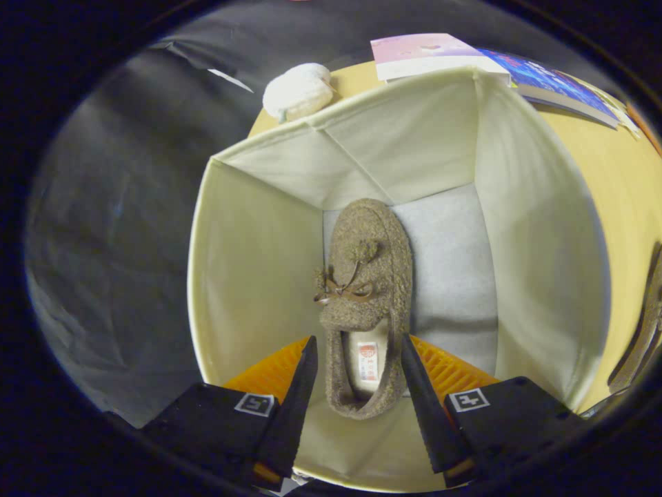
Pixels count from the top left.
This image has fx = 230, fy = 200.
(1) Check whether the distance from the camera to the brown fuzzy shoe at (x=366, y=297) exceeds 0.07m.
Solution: Yes
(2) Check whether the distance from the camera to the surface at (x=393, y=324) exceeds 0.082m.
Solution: Yes
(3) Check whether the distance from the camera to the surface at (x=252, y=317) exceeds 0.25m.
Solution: No
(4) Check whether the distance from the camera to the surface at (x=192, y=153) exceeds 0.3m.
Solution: Yes
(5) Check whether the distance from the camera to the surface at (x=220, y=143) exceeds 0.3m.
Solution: Yes
